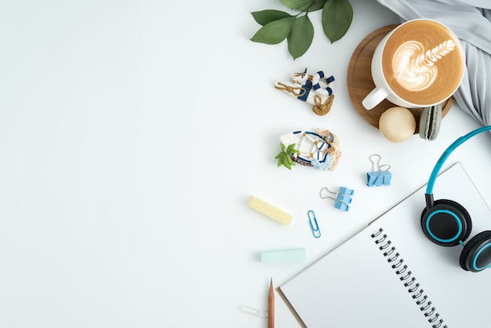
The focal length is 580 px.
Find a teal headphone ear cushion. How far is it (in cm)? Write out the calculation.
Location: (446, 223)
Edge pixels: (421, 216), (471, 229)
Size in the image = sqrt((471 - 421)**2 + (229 - 216)**2) = 52 px
True size ~ 6.0 cm
Distance = focal length * true size / size in the image = 580 * 6.0 / 52 = 66.9 cm
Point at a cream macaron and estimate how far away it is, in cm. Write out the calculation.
Location: (397, 124)
Edge pixels: (379, 124), (415, 125)
Size in the image = sqrt((415 - 379)**2 + (125 - 124)**2) = 36 px
True size ~ 4.1 cm
Distance = focal length * true size / size in the image = 580 * 4.1 / 36 = 66.1 cm
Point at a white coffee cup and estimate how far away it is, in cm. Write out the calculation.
Location: (416, 65)
Edge pixels: (361, 101), (457, 38)
Size in the image = sqrt((457 - 361)**2 + (101 - 38)**2) = 115 px
True size ~ 12.7 cm
Distance = focal length * true size / size in the image = 580 * 12.7 / 115 = 64.1 cm
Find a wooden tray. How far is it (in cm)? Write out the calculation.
Location: (366, 83)
Edge pixels: (355, 49), (415, 133)
Size in the image = sqrt((415 - 355)**2 + (133 - 49)**2) = 103 px
True size ~ 12.3 cm
Distance = focal length * true size / size in the image = 580 * 12.3 / 103 = 69.3 cm
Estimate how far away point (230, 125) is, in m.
0.698
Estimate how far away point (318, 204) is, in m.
0.696
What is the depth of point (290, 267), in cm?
69.1
